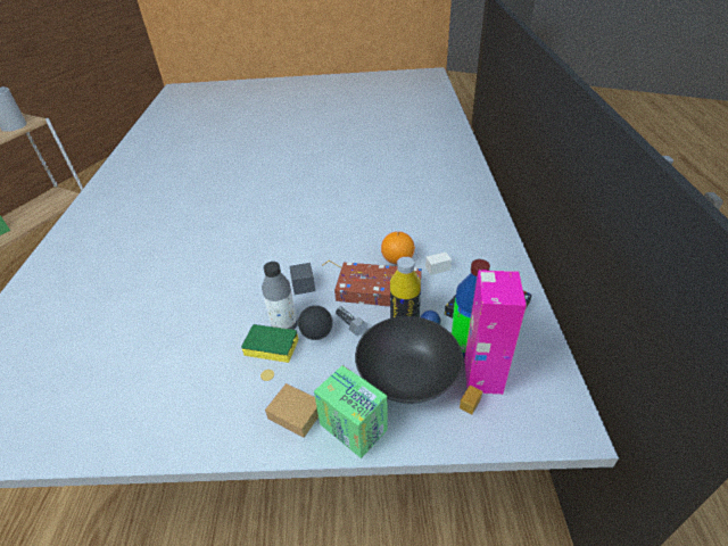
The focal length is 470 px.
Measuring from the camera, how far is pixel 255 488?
145.8 centimetres

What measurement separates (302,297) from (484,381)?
0.415 meters

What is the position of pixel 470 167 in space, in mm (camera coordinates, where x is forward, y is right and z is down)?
(1382, 308, -305)

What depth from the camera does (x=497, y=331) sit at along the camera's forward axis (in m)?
0.706

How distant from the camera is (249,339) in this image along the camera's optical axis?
2.909 feet

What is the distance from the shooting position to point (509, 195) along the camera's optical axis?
173.6 centimetres

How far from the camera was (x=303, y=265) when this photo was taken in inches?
39.87

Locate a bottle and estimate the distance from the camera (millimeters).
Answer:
[278,297], 864 millimeters

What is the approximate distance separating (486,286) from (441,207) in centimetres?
57.1

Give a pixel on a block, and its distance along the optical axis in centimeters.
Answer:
[470, 399], 77.3 centimeters

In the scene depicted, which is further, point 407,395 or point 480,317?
point 407,395

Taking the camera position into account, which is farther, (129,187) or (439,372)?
(129,187)

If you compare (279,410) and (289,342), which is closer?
(279,410)

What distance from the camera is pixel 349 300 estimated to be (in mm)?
983

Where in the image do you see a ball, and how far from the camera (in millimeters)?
(315,322), 871 millimeters

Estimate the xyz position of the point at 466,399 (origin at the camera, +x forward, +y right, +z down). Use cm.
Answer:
(77.3, 16.7, 20.6)

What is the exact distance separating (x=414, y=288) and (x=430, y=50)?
4.882ft

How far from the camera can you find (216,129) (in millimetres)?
1665

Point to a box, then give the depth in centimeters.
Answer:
(365, 283), 97.9 centimeters

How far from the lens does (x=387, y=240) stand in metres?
1.038

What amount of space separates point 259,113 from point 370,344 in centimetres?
121.5
